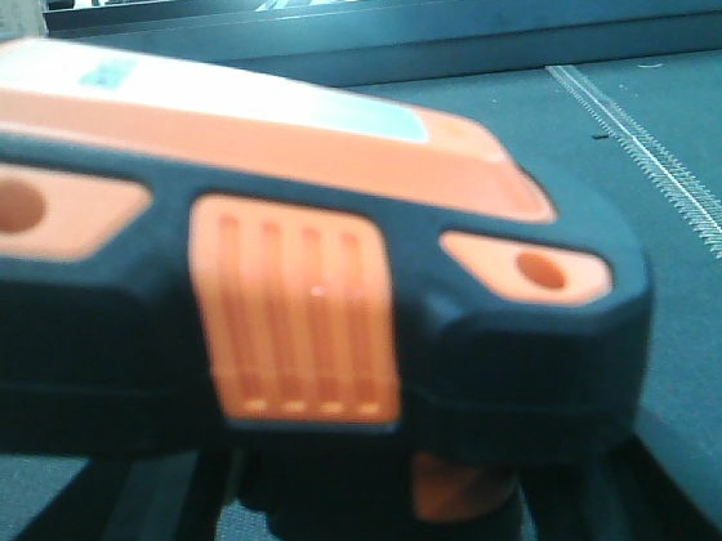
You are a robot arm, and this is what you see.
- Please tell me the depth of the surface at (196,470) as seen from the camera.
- Around 8.9 centimetres.
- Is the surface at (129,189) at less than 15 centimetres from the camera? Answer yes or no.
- Yes.
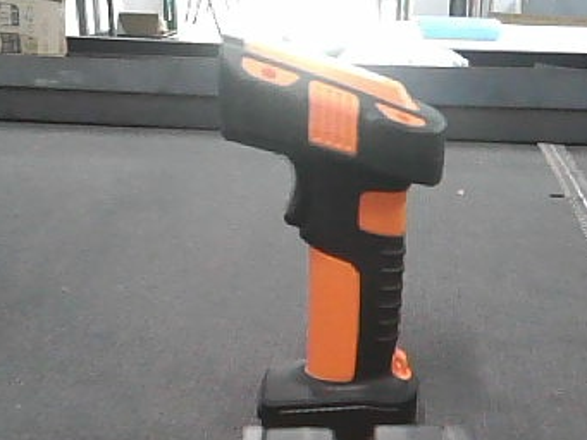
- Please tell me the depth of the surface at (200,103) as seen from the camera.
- Around 100.0 centimetres.
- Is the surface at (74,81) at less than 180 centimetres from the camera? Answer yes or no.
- Yes.
